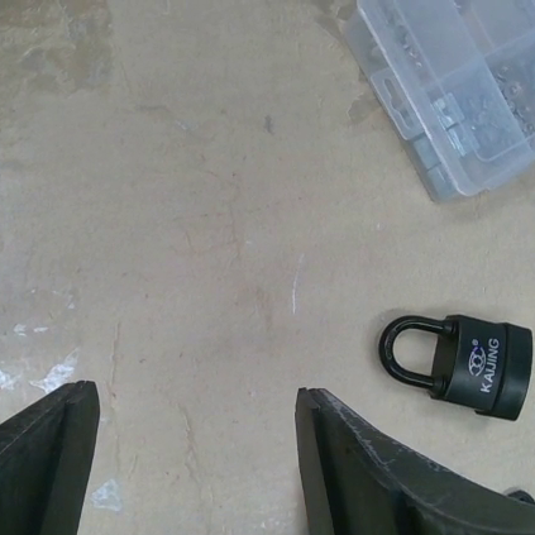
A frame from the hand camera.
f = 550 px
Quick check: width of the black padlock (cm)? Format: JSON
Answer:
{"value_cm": 5.0}
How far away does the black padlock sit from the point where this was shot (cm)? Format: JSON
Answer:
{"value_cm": 31.3}
